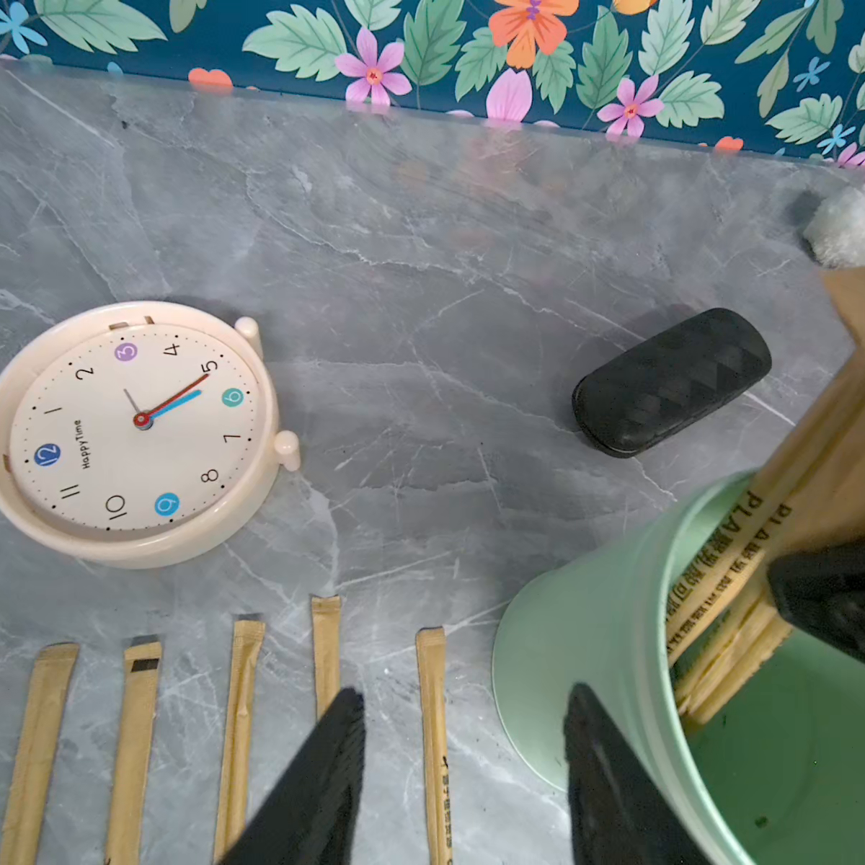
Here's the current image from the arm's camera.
Panning which way, right or left, would be a mistake if you want the clock centred in the shot?
right
Pushed sideways the short way to the frame's border, which border does the clock hit, left or right?
left
